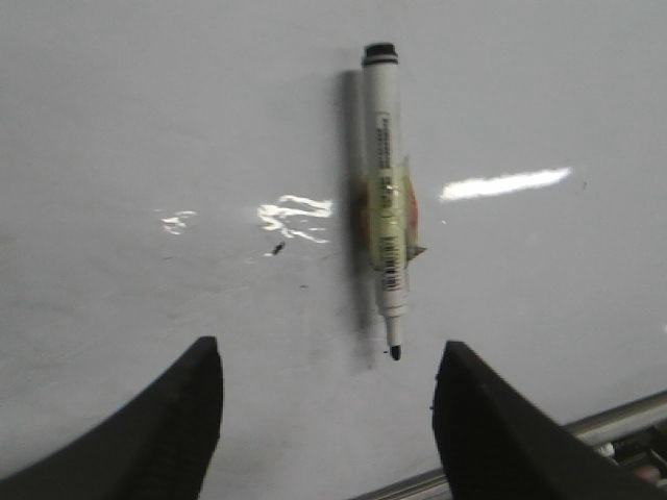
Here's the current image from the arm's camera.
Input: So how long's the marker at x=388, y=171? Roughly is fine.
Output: roughly 0.14 metres
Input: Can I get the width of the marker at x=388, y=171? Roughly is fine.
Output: roughly 0.02 metres
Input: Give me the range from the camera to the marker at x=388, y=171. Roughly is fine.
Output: roughly 0.22 metres
